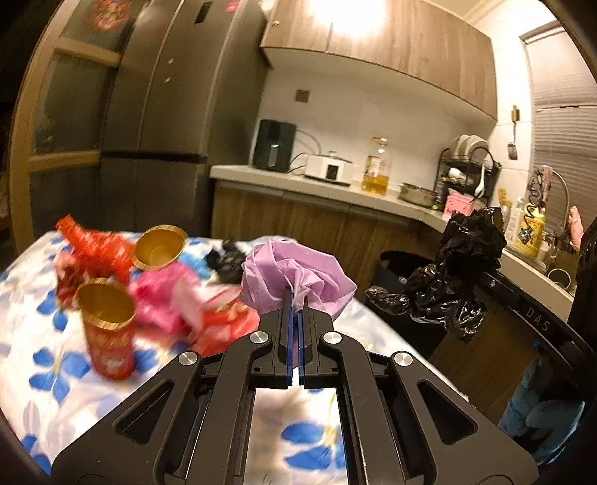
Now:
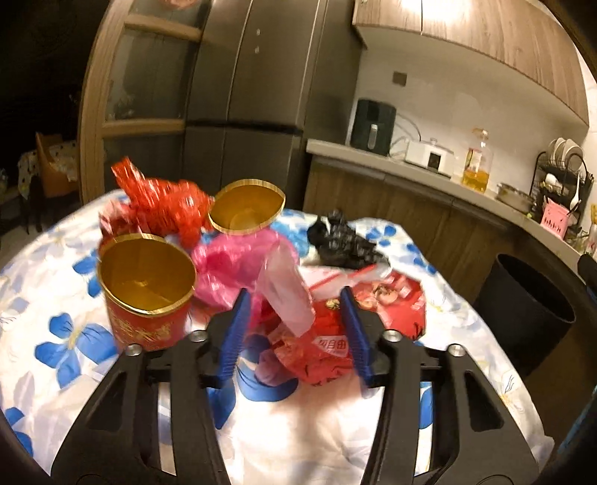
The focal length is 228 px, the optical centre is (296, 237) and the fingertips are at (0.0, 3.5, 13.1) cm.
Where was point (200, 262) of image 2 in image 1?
[134, 294]
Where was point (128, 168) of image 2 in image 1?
[71, 223]
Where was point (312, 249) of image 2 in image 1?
[213, 272]
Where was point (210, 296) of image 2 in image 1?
[144, 316]
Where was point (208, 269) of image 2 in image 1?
[140, 298]
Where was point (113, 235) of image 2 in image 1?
[66, 280]
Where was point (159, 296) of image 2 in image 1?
[110, 321]
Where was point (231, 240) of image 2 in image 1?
[151, 275]
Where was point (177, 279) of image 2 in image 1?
[121, 308]
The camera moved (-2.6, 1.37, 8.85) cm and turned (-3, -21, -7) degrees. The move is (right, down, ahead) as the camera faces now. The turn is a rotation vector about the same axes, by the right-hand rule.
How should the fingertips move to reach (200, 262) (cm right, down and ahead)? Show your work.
Match in image 1: (134, 294)
Lens distortion: too large to triangulate
Depth by eye ≈ 17.6 cm
Right of the camera ≈ -7.9 cm
Down from the camera ≈ 2.1 cm
From the fingertips = (right, down, depth) - fingertips = (-7.9, 2.1, 17.6) - (0.0, 3.5, 13.1) = (-7.9, -1.4, 4.5) cm
Would closing now pinch that exact spot? no
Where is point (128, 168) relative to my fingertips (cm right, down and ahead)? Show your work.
Match in image 1: (71, 223)
Lens distortion: too large to triangulate
Depth by eye ≈ 19.1 cm
Right of the camera ≈ -18.4 cm
Down from the camera ≈ -7.7 cm
From the fingertips = (right, down, depth) - fingertips = (-18.4, -7.7, 19.1) - (0.0, 3.5, 13.1) = (-18.4, -11.2, 6.0) cm
Would closing now pinch that exact spot? no
